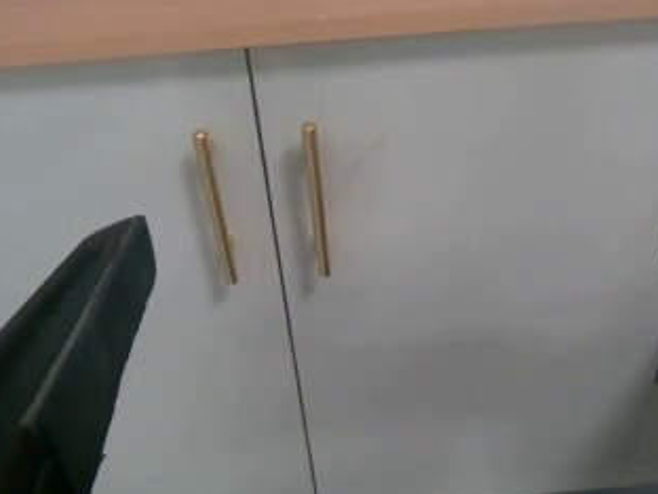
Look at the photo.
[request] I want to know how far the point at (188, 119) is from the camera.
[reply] In this image, the depth of the point at (188, 119) is roughly 53.3 cm.
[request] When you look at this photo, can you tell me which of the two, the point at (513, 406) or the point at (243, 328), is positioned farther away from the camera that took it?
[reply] When the point at (513, 406) and the point at (243, 328) are compared by camera distance, the farther is the point at (513, 406).
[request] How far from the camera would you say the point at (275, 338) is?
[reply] From where the picture was taken, the point at (275, 338) is about 69.8 cm away.
